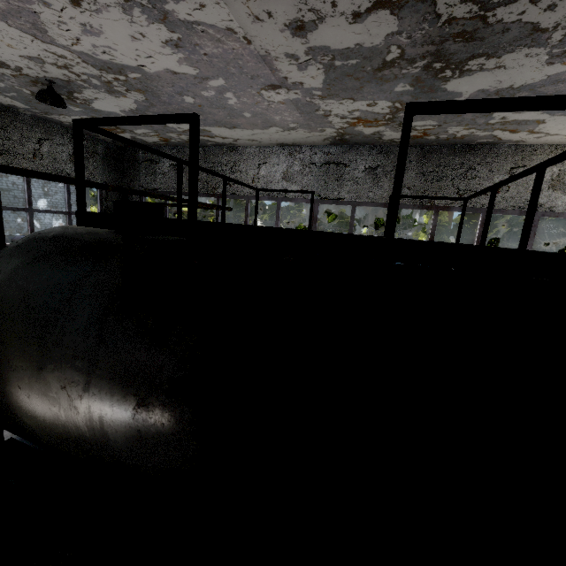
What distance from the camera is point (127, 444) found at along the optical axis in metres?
2.72

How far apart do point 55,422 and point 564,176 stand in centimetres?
1220

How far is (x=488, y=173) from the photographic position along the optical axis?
8.41m

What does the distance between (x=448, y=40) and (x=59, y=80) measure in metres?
8.12

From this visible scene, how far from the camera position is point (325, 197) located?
10055 mm

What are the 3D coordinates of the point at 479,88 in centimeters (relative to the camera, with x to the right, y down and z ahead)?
(374, -369, 538)

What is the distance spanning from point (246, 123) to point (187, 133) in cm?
267

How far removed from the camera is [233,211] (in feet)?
155

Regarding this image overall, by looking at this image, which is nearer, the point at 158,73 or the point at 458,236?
the point at 458,236

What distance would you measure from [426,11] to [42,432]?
22.9ft

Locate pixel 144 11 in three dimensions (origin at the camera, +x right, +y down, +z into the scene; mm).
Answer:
(-2015, -3947, 4121)

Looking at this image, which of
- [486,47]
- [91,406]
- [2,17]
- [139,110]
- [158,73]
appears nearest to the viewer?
[91,406]

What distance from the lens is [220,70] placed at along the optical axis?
5.53 meters

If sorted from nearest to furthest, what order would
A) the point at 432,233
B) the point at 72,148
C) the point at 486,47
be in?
the point at 486,47 → the point at 432,233 → the point at 72,148

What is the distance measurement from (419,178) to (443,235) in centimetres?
3649

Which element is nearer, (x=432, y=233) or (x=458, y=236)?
(x=458, y=236)

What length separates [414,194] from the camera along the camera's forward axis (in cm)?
912

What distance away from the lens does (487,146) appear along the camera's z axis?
831 cm

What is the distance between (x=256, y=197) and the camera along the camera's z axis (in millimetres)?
5727

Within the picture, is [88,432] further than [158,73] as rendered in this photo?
No

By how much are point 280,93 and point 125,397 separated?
6542mm

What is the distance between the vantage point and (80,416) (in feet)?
9.48

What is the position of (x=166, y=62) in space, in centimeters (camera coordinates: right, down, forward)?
(-222, -422, 541)
